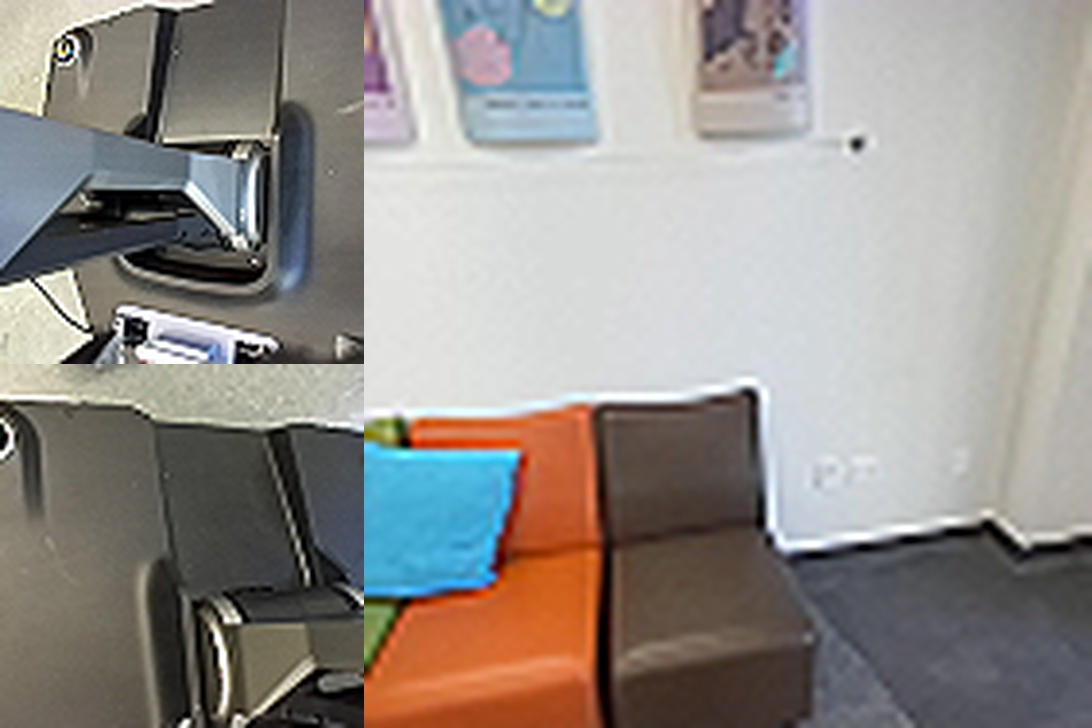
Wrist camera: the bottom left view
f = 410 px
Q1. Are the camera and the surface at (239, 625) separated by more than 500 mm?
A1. No

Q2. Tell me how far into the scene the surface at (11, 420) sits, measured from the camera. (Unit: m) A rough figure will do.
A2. I'd say 0.45 m.

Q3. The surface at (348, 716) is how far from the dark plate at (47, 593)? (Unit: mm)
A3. My estimate is 289 mm.

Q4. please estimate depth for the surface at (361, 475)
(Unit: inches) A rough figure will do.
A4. Depth: 23 in.

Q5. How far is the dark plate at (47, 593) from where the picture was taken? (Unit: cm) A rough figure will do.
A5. The dark plate at (47, 593) sits about 41 cm away.

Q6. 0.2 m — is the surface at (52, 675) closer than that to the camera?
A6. No

